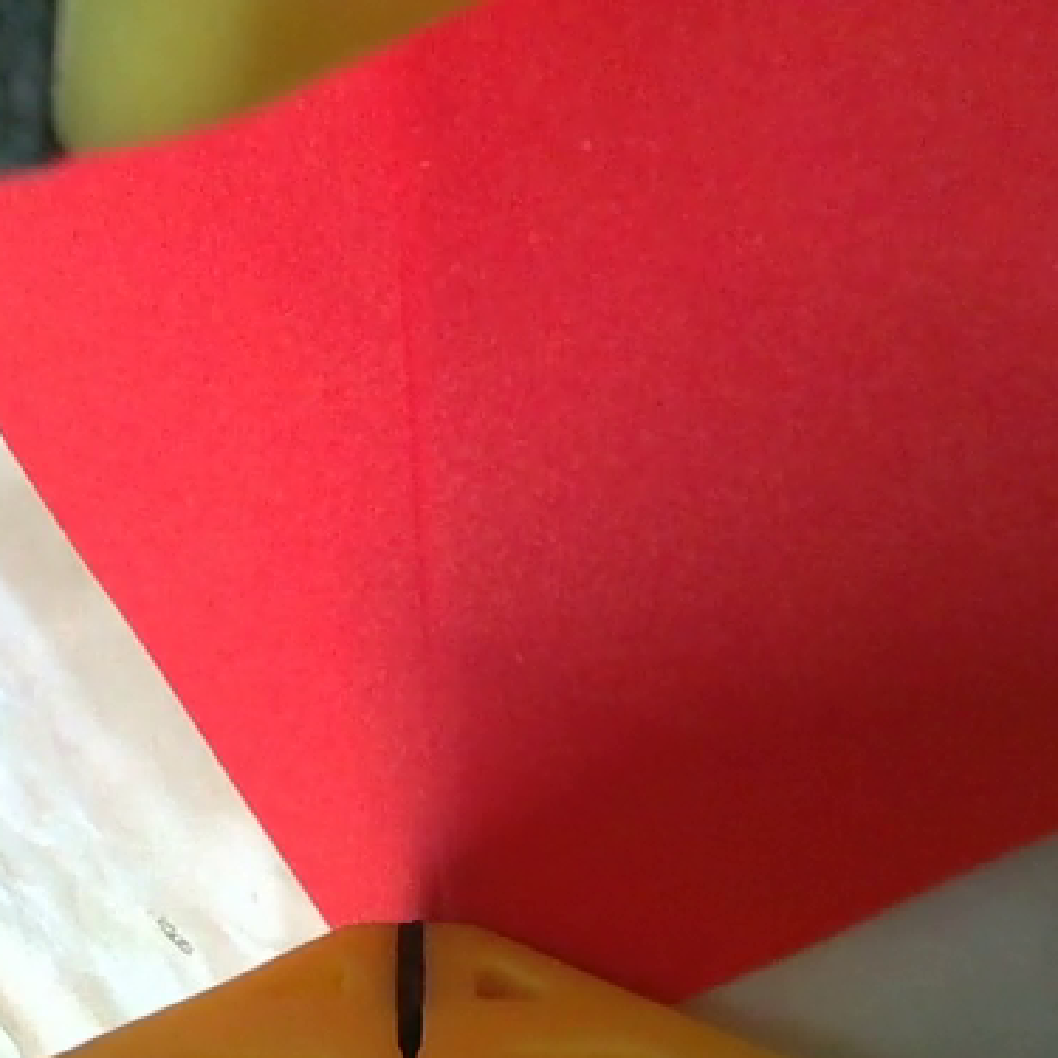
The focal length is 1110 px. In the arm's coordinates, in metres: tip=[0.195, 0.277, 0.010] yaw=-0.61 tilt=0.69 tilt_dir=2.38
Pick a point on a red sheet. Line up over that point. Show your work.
Red sheet: pixel (681, 455)
Where the gripper would land: (434, 969)
Offset right in the picture ≈ 0.019 m
Offset up in the picture ≈ 0.048 m
Picture right, in the arm's axes = (cos(yaw), sin(yaw)) = (cos(-0.61), sin(-0.61)) = (0.820, -0.573)
Picture up, in the arm's axes = (-sin(yaw), cos(yaw)) = (0.573, 0.820)
Move = offset right × picture right + offset up × picture up = 0.019 × (0.820, -0.573) + 0.048 × (0.573, 0.820) = (0.043, 0.028) m
Goal = tip + move = (0.195, 0.277) + (0.043, 0.028) = (0.238, 0.305) m
Length of the move = √(0.043² + 0.028²) = 0.051 m
Lined up before moving (within 0.02 m)? 0.051 ≥ 0.02, so no
